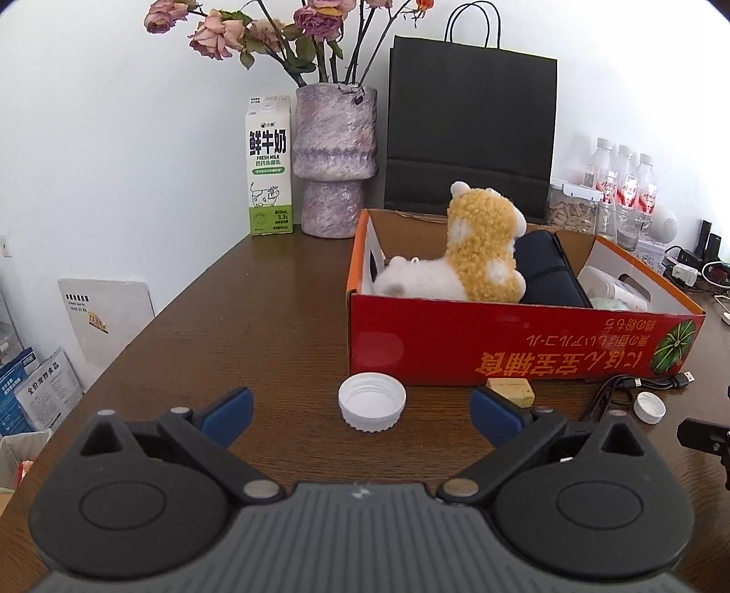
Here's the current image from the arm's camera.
The spot at (365, 198): less than 100 centimetres from camera? Return a boolean.
True
The spot at (592, 232): less than 27 centimetres from camera? Return a boolean.
False
The spot at (644, 272): less than 10 centimetres from camera? Return a boolean.
False
